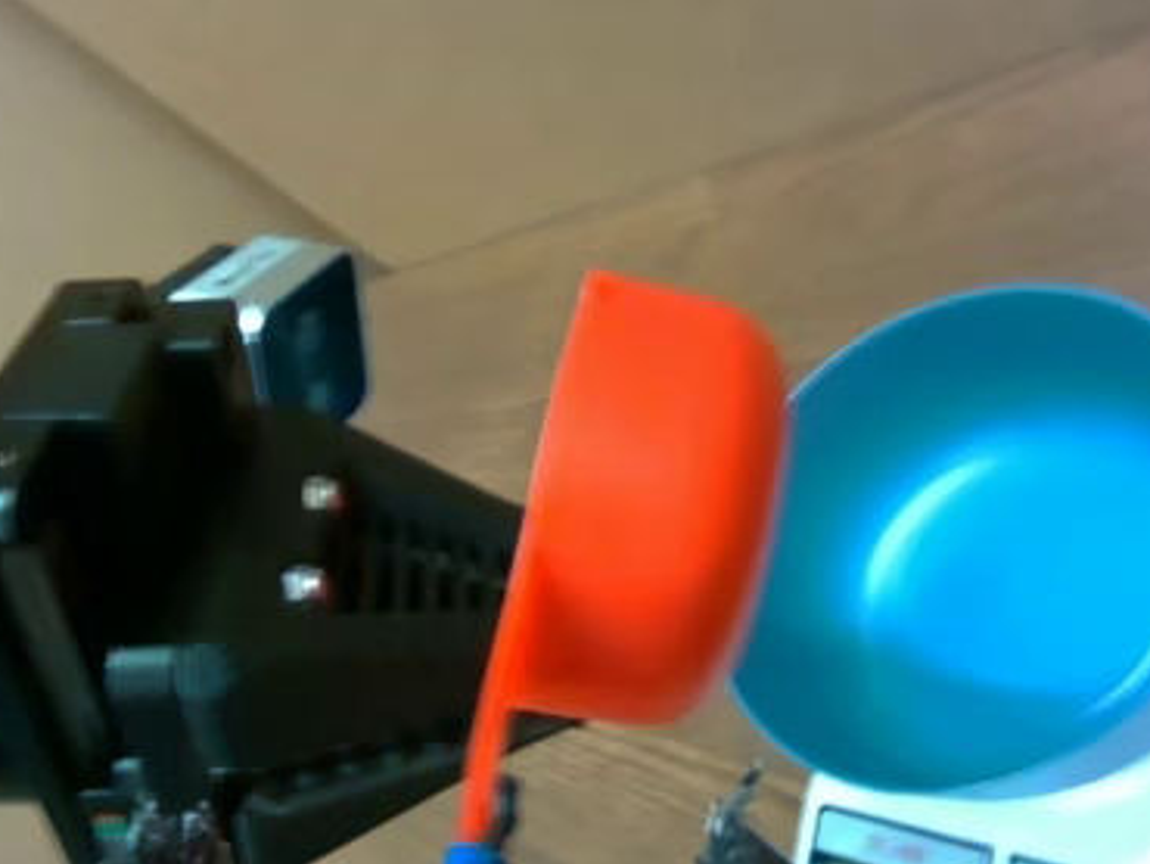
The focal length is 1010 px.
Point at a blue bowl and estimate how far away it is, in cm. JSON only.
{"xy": [1011, 542], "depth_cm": 35.1}
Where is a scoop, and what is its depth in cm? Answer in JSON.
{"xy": [632, 595], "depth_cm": 11.2}
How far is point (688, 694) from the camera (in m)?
0.122
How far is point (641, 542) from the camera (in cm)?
11.1
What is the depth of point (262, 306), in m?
0.200
